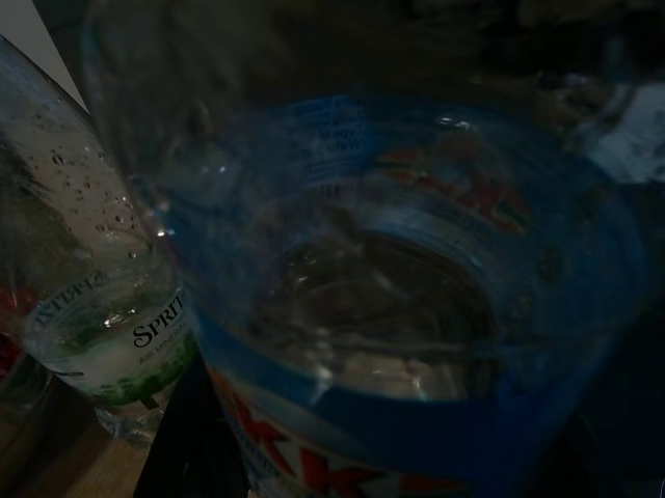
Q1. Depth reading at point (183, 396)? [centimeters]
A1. 7.1 centimeters

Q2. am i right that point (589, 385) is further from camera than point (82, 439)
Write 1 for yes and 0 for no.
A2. 0

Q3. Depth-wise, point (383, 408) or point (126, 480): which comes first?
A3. point (383, 408)

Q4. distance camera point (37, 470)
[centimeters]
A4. 21.6 centimeters

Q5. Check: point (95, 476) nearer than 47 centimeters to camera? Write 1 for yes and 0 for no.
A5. 1

